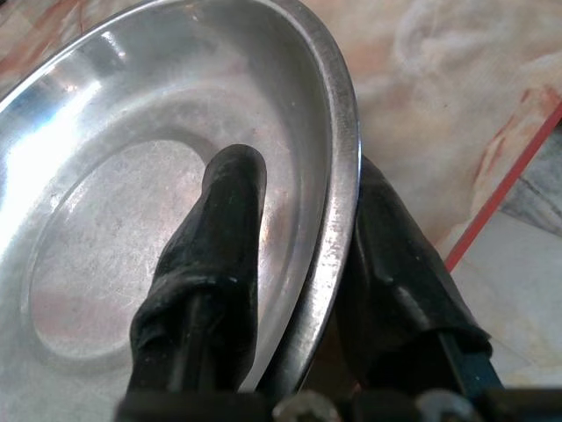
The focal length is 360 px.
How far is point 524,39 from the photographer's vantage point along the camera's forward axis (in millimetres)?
124

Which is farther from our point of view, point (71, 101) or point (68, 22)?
point (68, 22)

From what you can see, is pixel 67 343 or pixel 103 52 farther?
pixel 103 52

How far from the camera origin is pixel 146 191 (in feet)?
0.488

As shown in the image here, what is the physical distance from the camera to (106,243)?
0.145m

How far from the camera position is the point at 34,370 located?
128 millimetres

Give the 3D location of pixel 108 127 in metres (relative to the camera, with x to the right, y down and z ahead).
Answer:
(-0.088, -0.040, 0.180)

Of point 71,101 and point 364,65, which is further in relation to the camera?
point 71,101

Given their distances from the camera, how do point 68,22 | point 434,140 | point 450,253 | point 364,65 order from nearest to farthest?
point 450,253, point 434,140, point 364,65, point 68,22

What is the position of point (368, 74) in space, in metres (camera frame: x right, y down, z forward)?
(0.037, -0.055, 0.147)

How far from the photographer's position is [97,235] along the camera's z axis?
5.87 inches

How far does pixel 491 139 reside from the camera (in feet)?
0.378

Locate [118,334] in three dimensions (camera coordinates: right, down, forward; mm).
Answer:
(-56, 44, 123)

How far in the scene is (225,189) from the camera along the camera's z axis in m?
0.074

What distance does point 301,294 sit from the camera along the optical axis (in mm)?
64

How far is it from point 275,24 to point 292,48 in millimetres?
12

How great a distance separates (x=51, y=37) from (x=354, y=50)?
29.4 cm

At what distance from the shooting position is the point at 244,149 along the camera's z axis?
0.308 ft

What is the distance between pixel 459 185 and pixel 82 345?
0.464 ft

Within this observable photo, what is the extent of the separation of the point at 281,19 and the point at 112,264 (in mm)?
108

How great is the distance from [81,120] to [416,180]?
0.165 metres

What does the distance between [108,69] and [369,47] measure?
12.5cm

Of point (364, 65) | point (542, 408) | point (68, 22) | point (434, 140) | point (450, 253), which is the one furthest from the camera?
point (68, 22)
